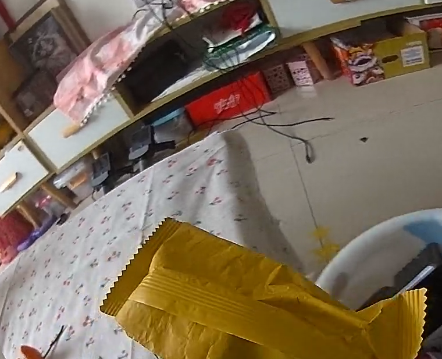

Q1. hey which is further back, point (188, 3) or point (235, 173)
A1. Point (188, 3).

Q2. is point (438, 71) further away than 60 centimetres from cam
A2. Yes.

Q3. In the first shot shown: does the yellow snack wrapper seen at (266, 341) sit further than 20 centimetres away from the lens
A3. No.

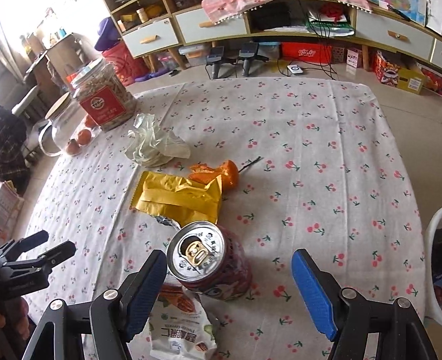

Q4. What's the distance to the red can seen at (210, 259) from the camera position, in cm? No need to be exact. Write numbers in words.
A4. Thirteen centimetres.

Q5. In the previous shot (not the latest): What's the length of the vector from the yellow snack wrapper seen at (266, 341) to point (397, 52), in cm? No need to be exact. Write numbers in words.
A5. One hundred thirteen centimetres.

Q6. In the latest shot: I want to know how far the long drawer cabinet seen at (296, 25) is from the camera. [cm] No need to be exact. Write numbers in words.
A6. Eighty-one centimetres.

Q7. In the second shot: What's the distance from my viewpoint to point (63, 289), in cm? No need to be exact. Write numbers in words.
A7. Twenty-two centimetres.

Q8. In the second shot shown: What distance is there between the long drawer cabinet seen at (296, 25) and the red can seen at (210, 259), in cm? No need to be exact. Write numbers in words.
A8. One hundred sixteen centimetres.

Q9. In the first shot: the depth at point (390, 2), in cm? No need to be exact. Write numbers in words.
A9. Ninety-seven centimetres.

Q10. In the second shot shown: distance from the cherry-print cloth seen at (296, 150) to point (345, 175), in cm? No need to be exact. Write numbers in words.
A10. Seven centimetres.

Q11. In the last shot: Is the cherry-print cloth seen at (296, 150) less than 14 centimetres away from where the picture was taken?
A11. No.

